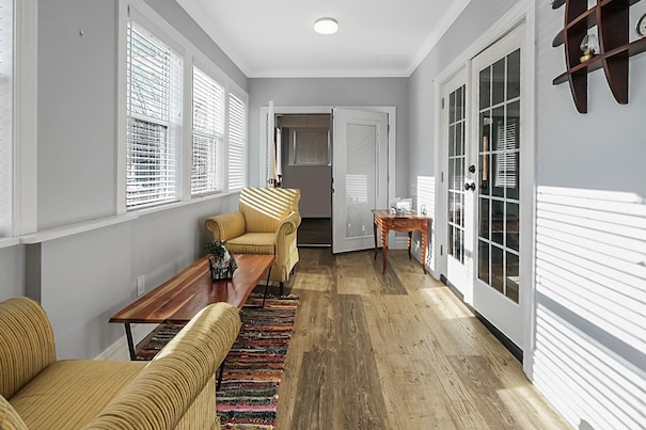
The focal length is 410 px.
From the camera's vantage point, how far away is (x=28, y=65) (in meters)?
1.64

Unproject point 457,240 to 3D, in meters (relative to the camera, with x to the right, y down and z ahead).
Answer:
(1.22, 0.23, 3.74)

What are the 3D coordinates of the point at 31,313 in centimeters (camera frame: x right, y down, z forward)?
(-95, 32, 134)

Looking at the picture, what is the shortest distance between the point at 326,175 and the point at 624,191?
8029 mm

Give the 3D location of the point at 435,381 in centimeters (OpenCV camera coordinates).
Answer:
(59, 87, 216)

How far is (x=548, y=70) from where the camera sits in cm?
202

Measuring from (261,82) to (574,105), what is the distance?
188 inches

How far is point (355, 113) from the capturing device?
565 centimetres

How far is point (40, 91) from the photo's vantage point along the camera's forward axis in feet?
5.65

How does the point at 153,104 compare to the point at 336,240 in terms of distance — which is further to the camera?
the point at 336,240

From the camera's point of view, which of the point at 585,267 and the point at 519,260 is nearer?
the point at 585,267

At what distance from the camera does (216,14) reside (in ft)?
12.5

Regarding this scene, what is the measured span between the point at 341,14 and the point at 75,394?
363cm

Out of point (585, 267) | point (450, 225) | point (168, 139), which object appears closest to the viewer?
point (585, 267)

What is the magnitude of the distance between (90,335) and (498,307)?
7.95 feet

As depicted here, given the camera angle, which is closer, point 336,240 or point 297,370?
point 297,370

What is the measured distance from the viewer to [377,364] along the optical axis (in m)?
2.36

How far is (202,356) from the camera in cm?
104

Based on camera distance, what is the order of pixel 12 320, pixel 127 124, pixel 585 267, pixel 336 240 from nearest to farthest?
pixel 12 320, pixel 585 267, pixel 127 124, pixel 336 240

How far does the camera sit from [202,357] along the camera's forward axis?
3.39 feet

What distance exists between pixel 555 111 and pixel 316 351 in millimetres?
1843

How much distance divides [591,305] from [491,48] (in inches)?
77.3

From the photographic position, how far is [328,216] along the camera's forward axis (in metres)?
9.54
